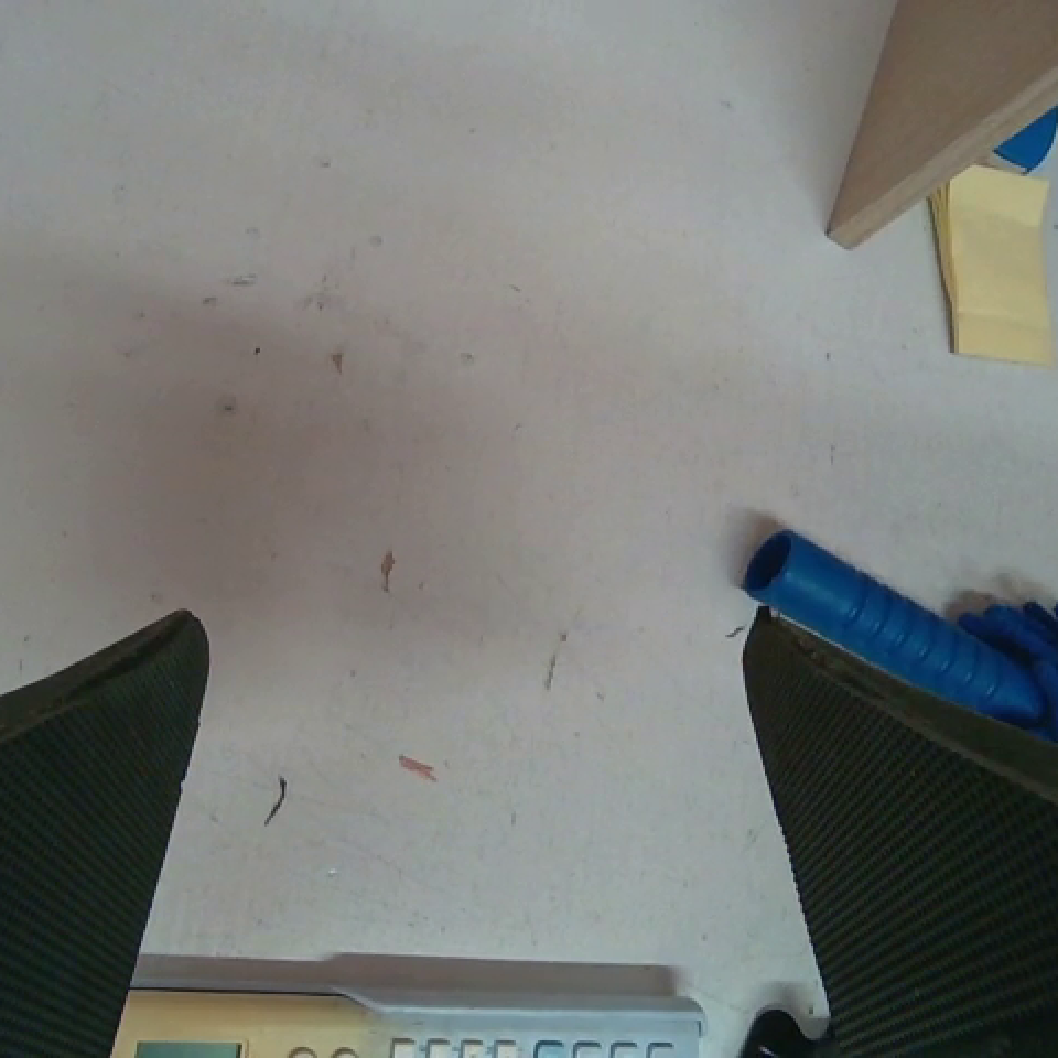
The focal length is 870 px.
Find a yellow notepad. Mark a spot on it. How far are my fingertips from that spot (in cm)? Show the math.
Where the fingertips would meet: pixel (473, 632), depth ≈ 14.9 cm
Yellow notepad: pixel (990, 214), depth ≈ 33.6 cm
Forward = object depth - fingertip depth = 33.6 - 14.9 = 18.7 cm
Right of the fingertips ≈ 20.1 cm
Down from the fingertips ≈ -14.1 cm
Straight-line distance = √(forward² + right² + down²) = √(18.7² + 20.1² + (-14.1)²) = 30.9 cm
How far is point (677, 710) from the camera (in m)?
0.264
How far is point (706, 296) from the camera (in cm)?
29.7
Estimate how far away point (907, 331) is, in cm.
32.3
